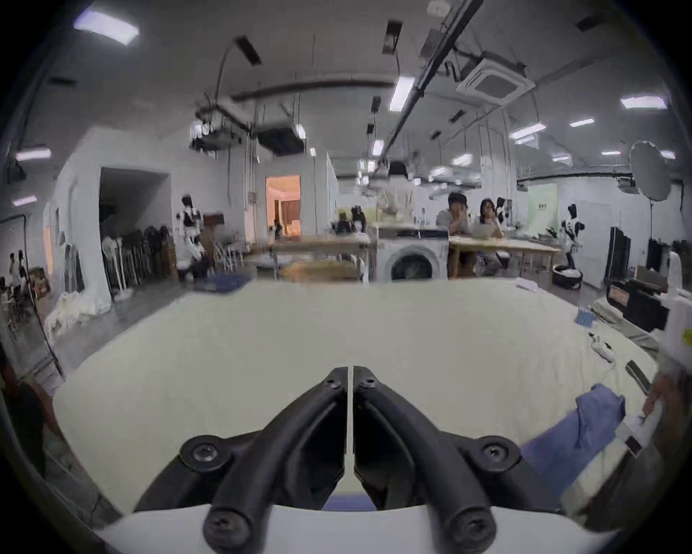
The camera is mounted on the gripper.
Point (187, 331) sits 0.52 meters from the camera.
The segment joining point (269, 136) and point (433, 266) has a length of 5.22 meters.
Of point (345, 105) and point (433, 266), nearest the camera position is point (433, 266).
